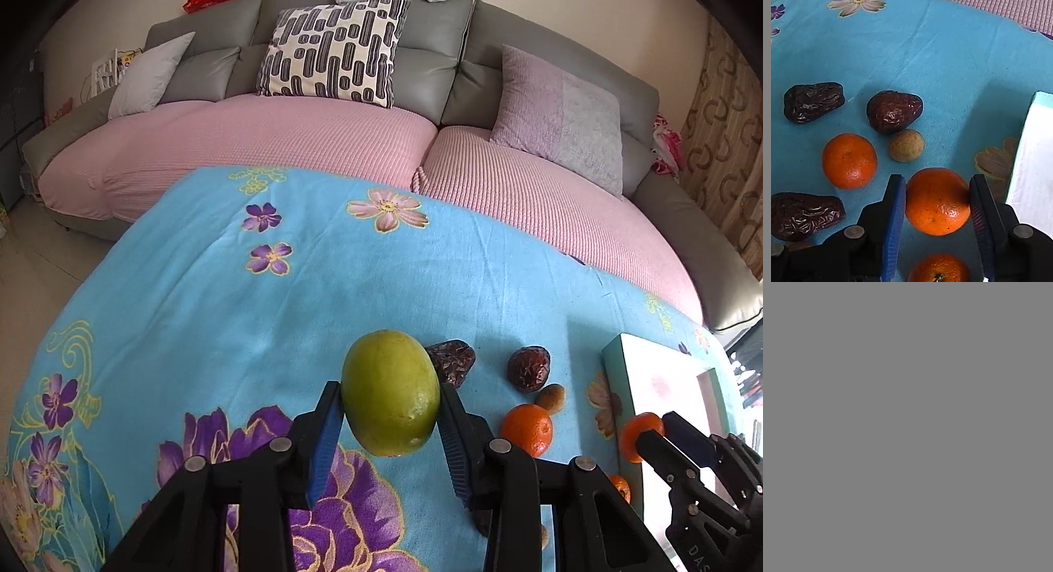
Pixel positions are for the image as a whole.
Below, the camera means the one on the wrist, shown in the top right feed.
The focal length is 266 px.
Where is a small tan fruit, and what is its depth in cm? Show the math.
Location: (905, 145)
Edges: (888, 145), (924, 145)
Apparent span = 924 - 888 = 36 px
Actual span ~ 2.6 cm
Distance = focal length * actual span / apparent span = 266 * 2.6 / 36 = 19.2 cm
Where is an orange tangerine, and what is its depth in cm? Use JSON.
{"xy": [937, 201], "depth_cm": 11.0}
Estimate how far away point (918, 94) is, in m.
0.231
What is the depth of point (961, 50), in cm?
27.0
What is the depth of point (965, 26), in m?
0.296
